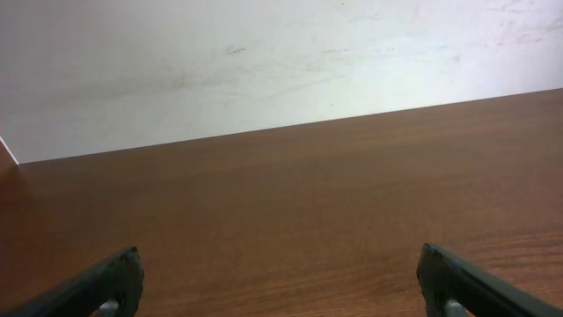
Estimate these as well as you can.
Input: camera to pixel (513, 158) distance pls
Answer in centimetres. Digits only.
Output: 43.1
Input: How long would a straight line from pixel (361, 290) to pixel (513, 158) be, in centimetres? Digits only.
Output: 34.4
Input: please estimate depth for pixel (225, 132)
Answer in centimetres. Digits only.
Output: 62.7
